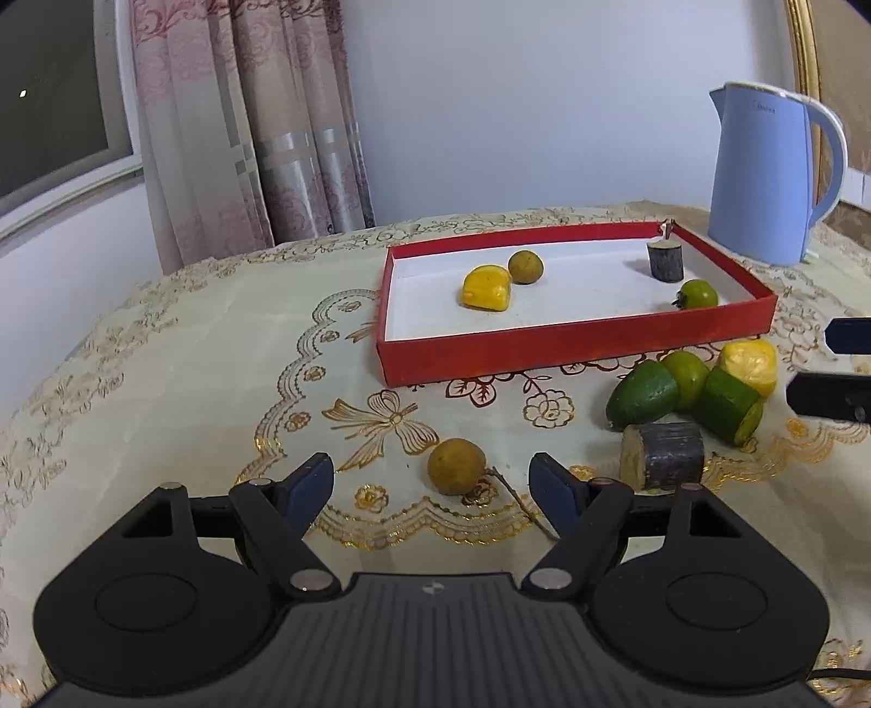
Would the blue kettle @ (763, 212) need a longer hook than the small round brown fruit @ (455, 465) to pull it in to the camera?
yes
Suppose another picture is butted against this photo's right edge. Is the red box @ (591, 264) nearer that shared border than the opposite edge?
yes
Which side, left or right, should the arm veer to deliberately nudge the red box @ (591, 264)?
right
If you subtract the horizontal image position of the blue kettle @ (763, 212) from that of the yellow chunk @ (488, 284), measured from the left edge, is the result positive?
no
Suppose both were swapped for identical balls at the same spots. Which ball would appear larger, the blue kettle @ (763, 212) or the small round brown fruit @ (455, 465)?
the small round brown fruit
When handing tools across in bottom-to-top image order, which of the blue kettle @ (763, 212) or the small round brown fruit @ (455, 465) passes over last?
the blue kettle
